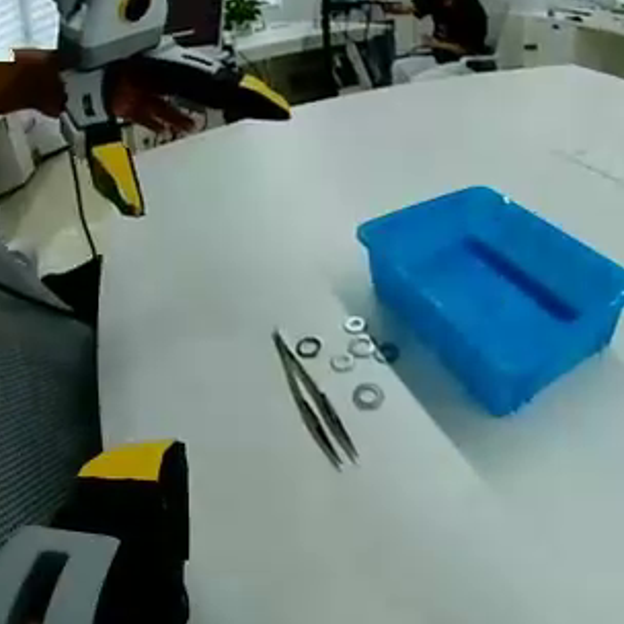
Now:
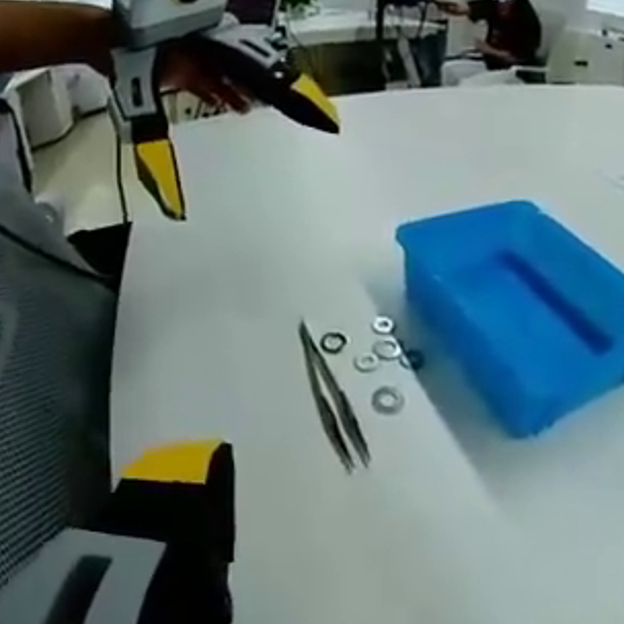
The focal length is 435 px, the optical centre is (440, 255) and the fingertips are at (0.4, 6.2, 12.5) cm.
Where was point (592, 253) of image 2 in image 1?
[552, 229]
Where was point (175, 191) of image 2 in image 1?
[133, 189]
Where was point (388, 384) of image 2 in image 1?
[367, 381]
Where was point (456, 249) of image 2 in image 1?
[418, 241]
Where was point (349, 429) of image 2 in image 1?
[333, 428]
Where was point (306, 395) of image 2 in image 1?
[288, 401]
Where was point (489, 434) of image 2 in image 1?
[469, 416]
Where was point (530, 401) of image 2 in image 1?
[505, 379]
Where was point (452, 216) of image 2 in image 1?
[412, 209]
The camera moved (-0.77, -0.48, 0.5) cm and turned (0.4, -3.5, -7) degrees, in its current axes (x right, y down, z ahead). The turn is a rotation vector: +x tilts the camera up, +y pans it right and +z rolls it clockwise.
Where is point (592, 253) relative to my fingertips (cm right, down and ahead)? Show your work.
Same point in image 1: (552, 229)
Lens distortion: too large to triangulate
Estimated depth ≈ 29.8 cm
Right of the camera ≈ 10.9 cm
Down from the camera ≈ -0.2 cm
Offset = (right, down, depth) - fingertips = (10.9, -0.2, 29.8) - (0.4, 6.2, 12.5) = (10.5, -6.4, 17.3) cm
Is that point where the fingertips would close? no
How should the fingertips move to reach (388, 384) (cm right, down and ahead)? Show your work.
Same point in image 1: (367, 381)
Lens distortion: too large to triangulate
Estimated depth ≈ 25.8 cm
Right of the camera ≈ -3.2 cm
Down from the camera ≈ 7.9 cm
Offset = (right, down, depth) - fingertips = (-3.2, 7.9, 25.8) - (0.4, 6.2, 12.5) = (-3.6, 1.7, 13.3) cm
Is that point where the fingertips would close? no
